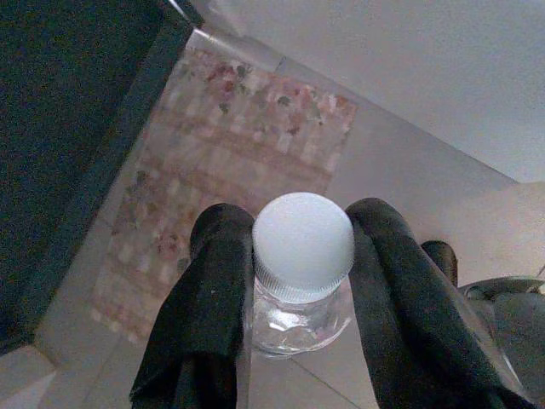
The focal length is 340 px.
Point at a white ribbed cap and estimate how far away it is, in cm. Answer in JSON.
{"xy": [303, 233], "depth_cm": 8.8}
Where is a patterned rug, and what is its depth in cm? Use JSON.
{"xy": [243, 135], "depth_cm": 70.6}
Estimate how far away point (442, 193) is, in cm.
61.7
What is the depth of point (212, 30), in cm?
71.8
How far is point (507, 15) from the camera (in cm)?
30.7
